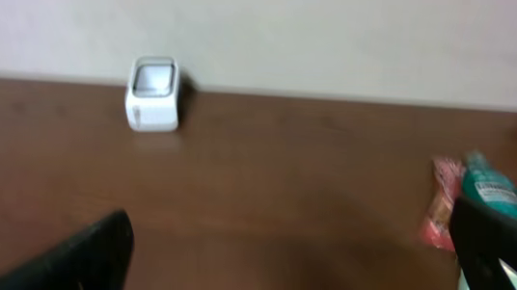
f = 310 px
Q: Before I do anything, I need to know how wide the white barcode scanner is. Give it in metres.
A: 0.090
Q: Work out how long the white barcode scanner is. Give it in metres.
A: 0.144
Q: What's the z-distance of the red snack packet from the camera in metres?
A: 0.499
